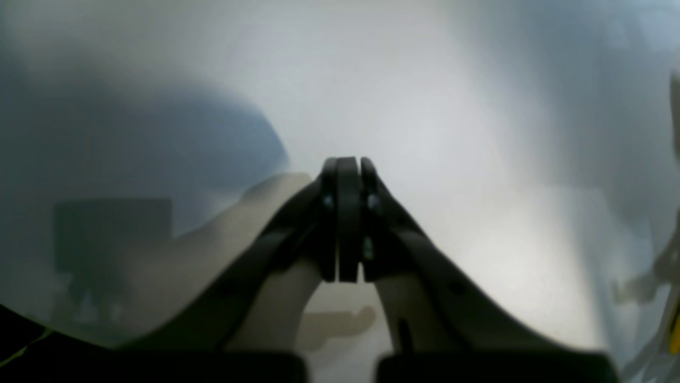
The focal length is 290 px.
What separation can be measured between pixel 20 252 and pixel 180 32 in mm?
143

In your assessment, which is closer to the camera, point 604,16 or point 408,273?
point 408,273

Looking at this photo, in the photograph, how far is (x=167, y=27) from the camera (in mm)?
147

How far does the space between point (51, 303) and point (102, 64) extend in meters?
0.13

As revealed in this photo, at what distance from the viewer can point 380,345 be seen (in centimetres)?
16.3

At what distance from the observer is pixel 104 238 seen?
0.15 metres

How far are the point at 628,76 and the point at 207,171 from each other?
244 mm

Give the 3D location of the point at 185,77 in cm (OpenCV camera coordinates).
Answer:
(-8.3, -6.0, 14.9)

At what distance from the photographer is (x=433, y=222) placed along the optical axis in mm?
161

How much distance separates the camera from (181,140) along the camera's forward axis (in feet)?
0.49

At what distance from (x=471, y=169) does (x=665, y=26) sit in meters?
0.15

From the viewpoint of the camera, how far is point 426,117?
15.7cm

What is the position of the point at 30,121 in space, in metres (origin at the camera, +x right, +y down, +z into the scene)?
(-0.163, -0.038, 0.146)

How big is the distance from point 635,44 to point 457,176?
0.429ft

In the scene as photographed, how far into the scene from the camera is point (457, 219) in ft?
0.53

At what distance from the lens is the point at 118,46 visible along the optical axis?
0.480ft

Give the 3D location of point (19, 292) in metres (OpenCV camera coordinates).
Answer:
(-0.173, 0.052, 0.149)

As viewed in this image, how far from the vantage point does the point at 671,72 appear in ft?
0.55

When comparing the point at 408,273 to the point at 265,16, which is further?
the point at 265,16

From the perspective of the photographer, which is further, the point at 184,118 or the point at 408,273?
the point at 184,118

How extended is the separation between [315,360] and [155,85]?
17.0 cm
